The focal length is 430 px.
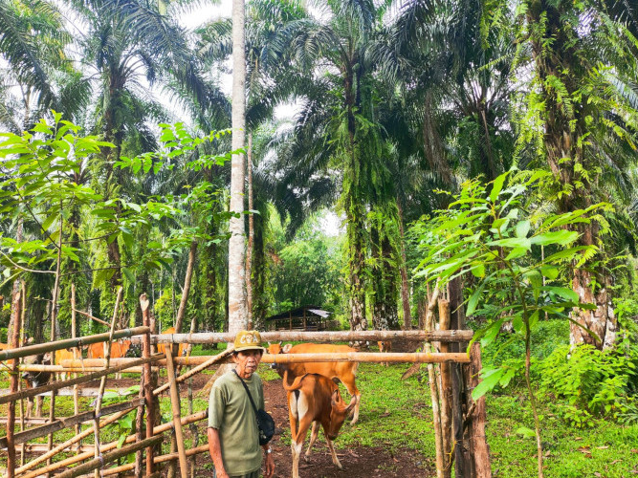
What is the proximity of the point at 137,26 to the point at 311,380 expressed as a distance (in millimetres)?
11440

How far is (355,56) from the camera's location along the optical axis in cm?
1417

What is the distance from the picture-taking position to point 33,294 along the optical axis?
1458 cm

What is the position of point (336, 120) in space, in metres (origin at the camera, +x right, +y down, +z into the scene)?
(0.57, -3.91, 14.23)

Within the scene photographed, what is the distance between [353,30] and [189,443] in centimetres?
1048

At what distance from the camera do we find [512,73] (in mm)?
7605

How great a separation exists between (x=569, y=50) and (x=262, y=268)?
13.5 m

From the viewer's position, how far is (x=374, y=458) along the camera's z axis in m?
5.79

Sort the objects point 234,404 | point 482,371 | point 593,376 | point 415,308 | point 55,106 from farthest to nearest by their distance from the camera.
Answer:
point 415,308 → point 55,106 → point 593,376 → point 234,404 → point 482,371

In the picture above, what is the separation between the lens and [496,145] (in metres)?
14.0

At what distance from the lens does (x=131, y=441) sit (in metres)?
4.39

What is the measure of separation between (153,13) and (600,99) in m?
11.3

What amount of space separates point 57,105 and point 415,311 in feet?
85.6

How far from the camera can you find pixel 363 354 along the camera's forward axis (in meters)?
4.06

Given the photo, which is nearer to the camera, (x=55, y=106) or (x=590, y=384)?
(x=590, y=384)

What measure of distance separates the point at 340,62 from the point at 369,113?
1.99m

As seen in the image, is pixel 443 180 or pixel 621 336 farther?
pixel 443 180

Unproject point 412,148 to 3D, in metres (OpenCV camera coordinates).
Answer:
(3.40, -3.28, 15.64)

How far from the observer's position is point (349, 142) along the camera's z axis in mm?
13761

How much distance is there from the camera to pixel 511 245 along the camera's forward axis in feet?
5.77

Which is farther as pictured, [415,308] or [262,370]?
[415,308]

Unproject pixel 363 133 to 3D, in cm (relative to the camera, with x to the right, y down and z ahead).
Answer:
(142, -335, 1365)

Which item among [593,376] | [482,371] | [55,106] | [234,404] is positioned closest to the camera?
[482,371]
